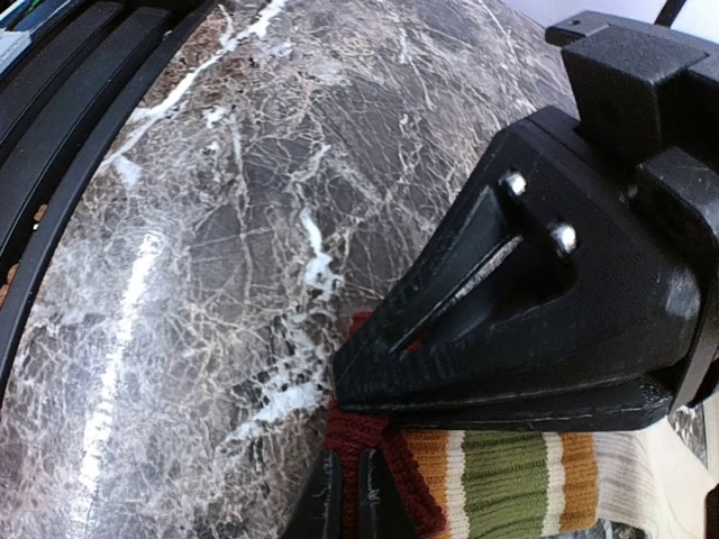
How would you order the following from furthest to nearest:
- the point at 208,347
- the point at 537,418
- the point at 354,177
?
1. the point at 354,177
2. the point at 208,347
3. the point at 537,418

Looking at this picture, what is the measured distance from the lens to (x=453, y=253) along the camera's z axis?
8.3 cm

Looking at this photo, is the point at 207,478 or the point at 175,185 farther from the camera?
the point at 175,185

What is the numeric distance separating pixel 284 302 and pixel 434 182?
0.279ft

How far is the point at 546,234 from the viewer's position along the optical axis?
0.06 metres

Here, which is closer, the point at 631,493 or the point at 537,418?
the point at 537,418

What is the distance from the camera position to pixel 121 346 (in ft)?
0.30

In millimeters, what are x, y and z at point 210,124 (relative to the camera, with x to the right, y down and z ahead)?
(-53, -56, 134)

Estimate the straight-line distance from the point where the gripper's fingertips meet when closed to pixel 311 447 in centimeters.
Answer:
1.2

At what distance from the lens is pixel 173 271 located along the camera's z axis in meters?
0.11

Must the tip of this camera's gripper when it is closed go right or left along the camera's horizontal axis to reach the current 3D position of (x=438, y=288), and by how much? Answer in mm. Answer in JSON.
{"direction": "right", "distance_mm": 20}

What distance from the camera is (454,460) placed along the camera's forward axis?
0.340ft

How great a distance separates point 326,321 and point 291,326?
0.43 inches

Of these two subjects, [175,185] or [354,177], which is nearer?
[175,185]

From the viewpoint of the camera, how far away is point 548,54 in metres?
0.30

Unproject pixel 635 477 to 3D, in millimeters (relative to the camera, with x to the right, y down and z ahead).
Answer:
(127, 92, 120)

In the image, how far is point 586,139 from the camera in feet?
0.22

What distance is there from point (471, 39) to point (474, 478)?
283 mm

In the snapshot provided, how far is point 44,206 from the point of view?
10.4 centimetres

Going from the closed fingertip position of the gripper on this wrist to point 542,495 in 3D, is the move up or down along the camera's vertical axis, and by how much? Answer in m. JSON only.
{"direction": "down", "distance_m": 0.024}

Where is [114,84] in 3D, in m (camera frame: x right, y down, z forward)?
(-0.099, -0.079, 0.129)

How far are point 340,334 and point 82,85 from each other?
0.476 ft

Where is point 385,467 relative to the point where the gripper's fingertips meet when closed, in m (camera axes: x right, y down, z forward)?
(0.008, -0.006, -0.012)

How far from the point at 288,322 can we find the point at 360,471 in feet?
0.16

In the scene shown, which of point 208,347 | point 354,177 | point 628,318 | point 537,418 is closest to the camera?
point 628,318

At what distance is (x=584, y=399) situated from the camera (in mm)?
73

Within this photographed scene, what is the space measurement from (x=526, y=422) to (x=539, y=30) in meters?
0.43
